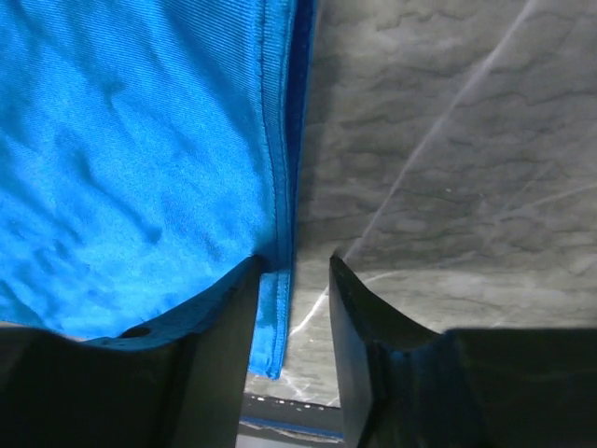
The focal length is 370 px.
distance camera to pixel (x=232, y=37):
0.085m
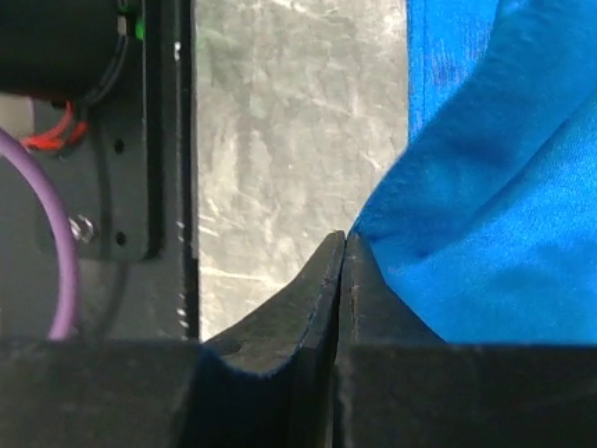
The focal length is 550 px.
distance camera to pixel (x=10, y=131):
0.286m
